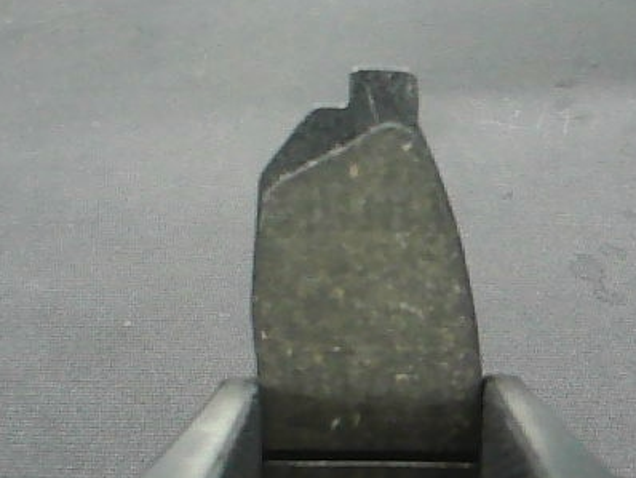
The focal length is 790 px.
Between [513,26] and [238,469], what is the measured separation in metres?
0.654

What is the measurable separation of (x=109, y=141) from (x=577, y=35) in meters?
0.399

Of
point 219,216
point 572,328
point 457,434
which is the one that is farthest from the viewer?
point 219,216

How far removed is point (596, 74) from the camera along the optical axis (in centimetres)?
61.6

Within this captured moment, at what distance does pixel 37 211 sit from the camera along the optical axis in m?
0.564

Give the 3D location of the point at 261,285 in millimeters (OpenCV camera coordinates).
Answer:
(-9, 7, 125)

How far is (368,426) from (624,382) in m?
0.309

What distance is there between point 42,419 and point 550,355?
26.7 cm

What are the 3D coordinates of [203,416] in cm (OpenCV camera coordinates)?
(-1.6, 2.5, 11.1)

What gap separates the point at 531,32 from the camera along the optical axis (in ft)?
2.230

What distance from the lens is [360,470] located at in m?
0.121

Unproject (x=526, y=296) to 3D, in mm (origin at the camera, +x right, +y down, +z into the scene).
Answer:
(119, 33, 443)

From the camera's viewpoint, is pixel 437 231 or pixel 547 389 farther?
pixel 547 389

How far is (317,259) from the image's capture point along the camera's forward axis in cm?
12.6

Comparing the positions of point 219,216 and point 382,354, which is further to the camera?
point 219,216

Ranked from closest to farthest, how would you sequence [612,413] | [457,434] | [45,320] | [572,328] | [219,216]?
[457,434]
[612,413]
[572,328]
[45,320]
[219,216]

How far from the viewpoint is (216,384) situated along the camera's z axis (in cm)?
42.5

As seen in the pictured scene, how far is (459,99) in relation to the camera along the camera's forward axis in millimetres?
611

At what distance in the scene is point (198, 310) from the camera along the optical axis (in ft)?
1.541

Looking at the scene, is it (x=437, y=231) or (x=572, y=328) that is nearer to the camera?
(x=437, y=231)

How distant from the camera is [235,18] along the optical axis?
76.8cm

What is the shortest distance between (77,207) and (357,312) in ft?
1.554
